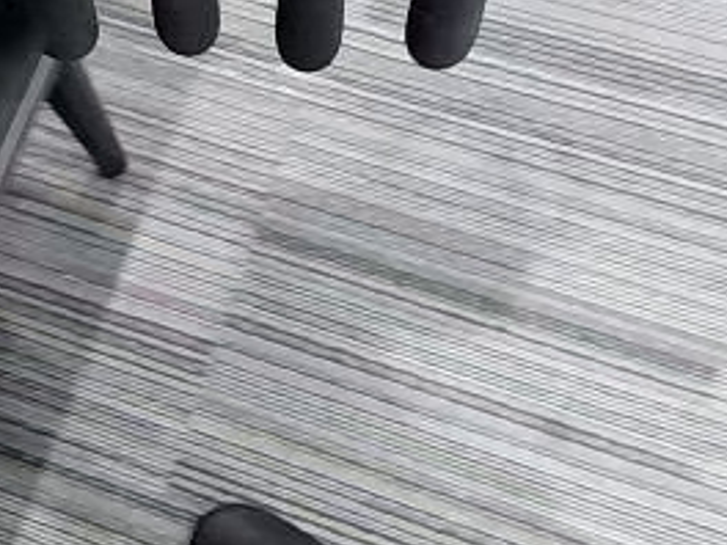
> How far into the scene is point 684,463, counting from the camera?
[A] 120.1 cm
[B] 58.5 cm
B
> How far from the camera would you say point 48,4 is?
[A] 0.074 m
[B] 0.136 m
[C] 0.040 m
B
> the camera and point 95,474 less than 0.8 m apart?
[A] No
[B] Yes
B
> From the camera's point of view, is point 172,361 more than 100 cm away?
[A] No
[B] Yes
A
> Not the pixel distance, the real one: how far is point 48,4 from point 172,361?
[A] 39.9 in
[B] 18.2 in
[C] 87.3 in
B
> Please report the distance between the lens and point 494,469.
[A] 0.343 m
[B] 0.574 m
B
